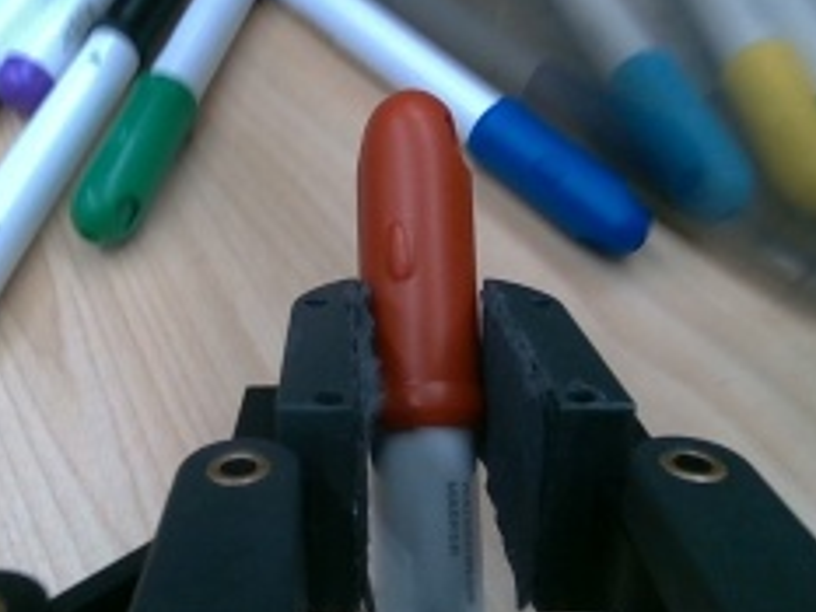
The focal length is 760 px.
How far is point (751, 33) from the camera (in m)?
0.195
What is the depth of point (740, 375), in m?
0.162
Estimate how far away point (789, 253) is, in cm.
17.2
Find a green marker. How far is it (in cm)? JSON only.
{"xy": [141, 145], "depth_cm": 18.0}
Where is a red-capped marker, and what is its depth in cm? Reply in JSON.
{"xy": [415, 194], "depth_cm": 11.6}
